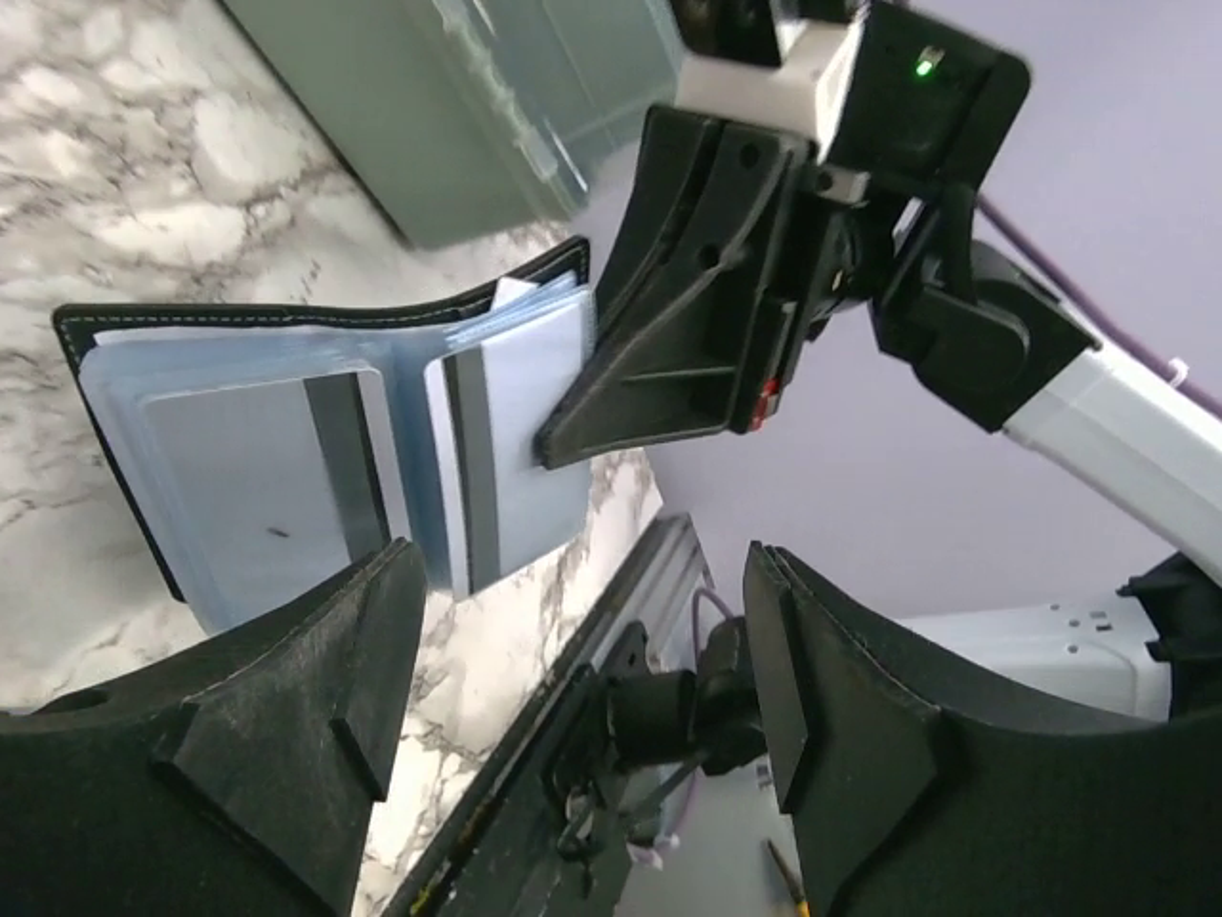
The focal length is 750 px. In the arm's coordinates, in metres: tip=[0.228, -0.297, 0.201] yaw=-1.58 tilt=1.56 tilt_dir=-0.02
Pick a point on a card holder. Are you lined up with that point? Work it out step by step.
Card holder: pixel (107, 325)
Where the gripper would land if lowered vertically: (29, 718)
Gap right in the picture ≈ -0.065 m (measured in the arm's xy plane; from this camera angle, the point appears right of the landing spot)
Gap up in the picture ≈ 0.053 m
Picture right, in the arm's axes = (cos(yaw), sin(yaw)) = (cos(-1.58), sin(-1.58)) = (-0.009, -1.000)
Picture up, in the arm's axes = (-sin(yaw), cos(yaw)) = (1.000, -0.009)
Move = gap right · picture right + gap up · picture up = -0.065 · (-0.009, -1.000) + 0.053 · (1.000, -0.009) = (0.054, 0.065) m
New position = tip + move = (0.228, -0.297) + (0.054, 0.065) = (0.282, -0.232) m
Length of the move = √(0.054² + 0.065²) = 0.085 m
Lined up (within 0.02 m)? 0.085 ≥ 0.02, so no
